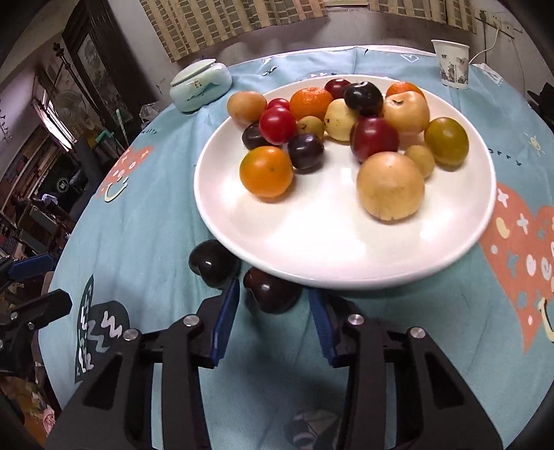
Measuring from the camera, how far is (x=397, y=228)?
0.388 ft

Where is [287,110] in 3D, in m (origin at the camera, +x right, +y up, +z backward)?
(0.011, 0.096, -0.159)

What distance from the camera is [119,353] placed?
5.1 centimetres

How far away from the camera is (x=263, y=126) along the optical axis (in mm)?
164

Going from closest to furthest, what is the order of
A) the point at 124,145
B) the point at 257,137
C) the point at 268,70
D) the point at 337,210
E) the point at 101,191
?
the point at 337,210 → the point at 257,137 → the point at 101,191 → the point at 268,70 → the point at 124,145

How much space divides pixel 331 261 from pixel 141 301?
163 mm

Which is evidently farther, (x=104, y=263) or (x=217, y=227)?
(x=104, y=263)

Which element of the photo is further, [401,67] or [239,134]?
[401,67]

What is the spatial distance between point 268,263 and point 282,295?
0.076 ft

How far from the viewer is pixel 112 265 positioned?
0.191m

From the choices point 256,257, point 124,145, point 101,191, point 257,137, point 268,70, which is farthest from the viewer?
point 124,145

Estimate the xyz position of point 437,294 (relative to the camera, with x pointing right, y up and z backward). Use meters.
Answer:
(0.096, -0.040, -0.093)

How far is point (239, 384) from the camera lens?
0.102m

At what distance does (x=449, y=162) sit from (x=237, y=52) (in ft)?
3.838

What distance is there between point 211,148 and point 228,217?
0.281 ft

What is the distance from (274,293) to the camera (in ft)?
0.366

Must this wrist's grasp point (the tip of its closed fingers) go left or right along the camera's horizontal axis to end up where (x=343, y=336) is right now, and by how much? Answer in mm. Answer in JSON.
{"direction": "right", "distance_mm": 25}

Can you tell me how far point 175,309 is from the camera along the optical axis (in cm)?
14.2

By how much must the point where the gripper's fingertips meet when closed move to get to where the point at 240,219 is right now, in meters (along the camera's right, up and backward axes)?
(-0.025, 0.041, -0.022)

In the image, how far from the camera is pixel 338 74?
0.285 m

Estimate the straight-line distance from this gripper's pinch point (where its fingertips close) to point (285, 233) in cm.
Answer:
3.5

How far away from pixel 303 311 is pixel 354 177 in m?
0.103

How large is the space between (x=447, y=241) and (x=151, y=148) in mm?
423

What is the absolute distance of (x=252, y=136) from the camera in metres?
0.185

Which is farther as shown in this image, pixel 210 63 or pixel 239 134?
pixel 210 63

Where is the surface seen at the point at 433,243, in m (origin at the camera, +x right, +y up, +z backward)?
(0.092, -0.010, -0.098)

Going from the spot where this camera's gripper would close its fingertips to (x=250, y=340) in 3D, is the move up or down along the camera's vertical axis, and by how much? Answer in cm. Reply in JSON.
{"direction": "down", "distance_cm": 3.3}
